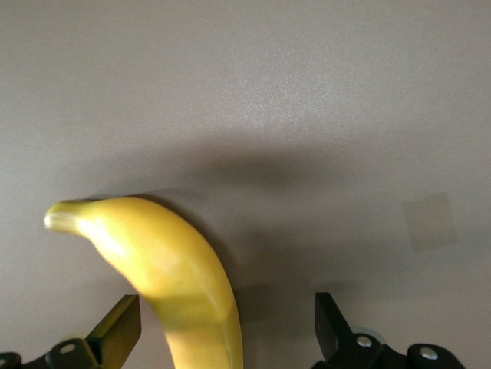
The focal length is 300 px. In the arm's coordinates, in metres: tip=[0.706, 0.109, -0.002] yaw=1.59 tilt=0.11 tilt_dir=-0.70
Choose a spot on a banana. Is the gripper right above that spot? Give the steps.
Banana: at (169, 269)
Spot straight below the gripper: (229, 300)
Gap right in the image ≈ -0.023 m
Gap up in the image ≈ 0.029 m
Image right, in the arm's axes = (cos(yaw), sin(yaw)) = (cos(1.59), sin(1.59)) = (-0.019, 1.000)
Image up, in the arm's axes = (-sin(yaw), cos(yaw)) = (-1.000, -0.019)
Move = gap right × image right + gap up × image up = -0.023 × (-0.019, 1.000) + 0.029 × (-1.000, -0.019) = (-0.029, -0.024) m
Goal = tip + move = (0.706, 0.109) + (-0.029, -0.024) = (0.677, 0.085) m
Length of the move = √((-0.029)² + (-0.024)²) = 0.038 m
Lined up (within 0.02 m)? 0.038 ≥ 0.02, so no
